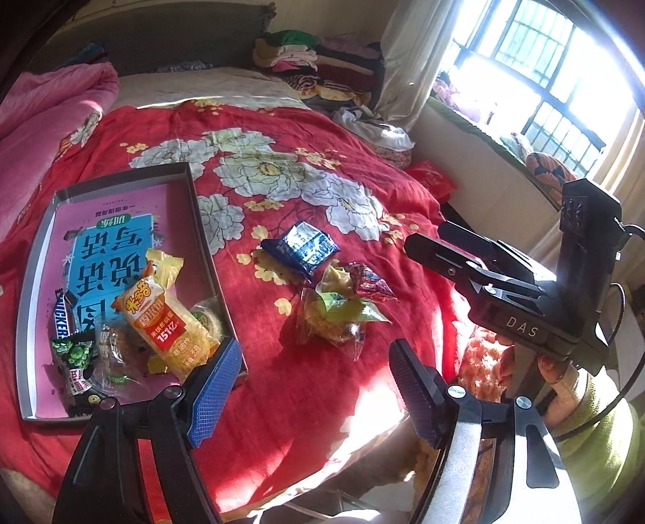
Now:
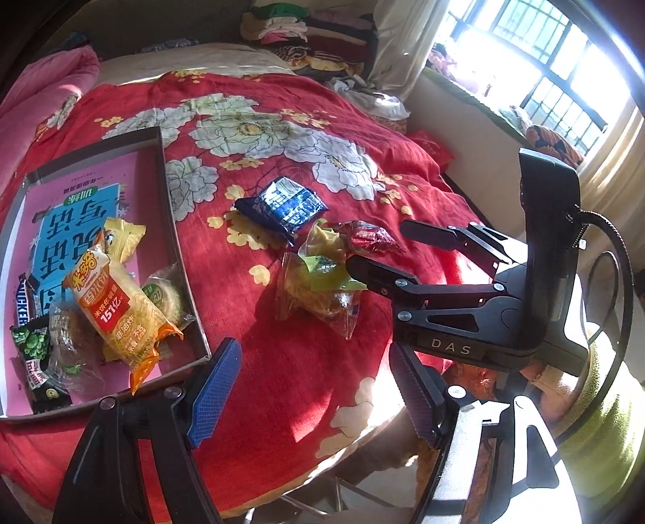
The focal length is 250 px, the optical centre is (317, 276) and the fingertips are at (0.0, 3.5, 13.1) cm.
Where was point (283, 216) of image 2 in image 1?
[302, 257]
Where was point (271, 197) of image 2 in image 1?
[293, 240]
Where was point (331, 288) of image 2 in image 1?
[343, 319]
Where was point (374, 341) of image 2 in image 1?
[377, 362]
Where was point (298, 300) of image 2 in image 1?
[315, 328]
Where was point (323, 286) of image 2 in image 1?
[336, 317]
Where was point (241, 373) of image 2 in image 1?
[268, 386]
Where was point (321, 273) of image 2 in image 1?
[335, 307]
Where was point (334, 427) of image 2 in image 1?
[342, 432]
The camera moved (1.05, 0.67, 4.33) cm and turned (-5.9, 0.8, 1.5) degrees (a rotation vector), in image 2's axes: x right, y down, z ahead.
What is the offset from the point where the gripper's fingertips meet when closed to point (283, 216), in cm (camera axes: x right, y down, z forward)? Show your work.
Same point in image 1: (302, 257)
Lens distortion: too large to triangulate
Depth by eye ≈ 21.4 cm
Right of the camera ≈ -3.0 cm
Down from the camera ≈ -5.3 cm
From the fingertips = (right, down, depth) − fingertips = (-3.0, -5.3, 21.4) − (0.0, 3.5, 13.1) = (-3.0, -8.8, 8.3) cm
Between the fingers? no
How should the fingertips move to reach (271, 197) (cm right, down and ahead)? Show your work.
Same point in image 1: (293, 240)
Lens distortion: too large to triangulate
Depth by eye ≈ 21.6 cm
Right of the camera ≈ -4.2 cm
Down from the camera ≈ -7.1 cm
From the fingertips = (right, down, depth) − fingertips = (-4.2, -7.1, 21.6) − (0.0, 3.5, 13.1) = (-4.2, -10.6, 8.5) cm
Between the fingers? no
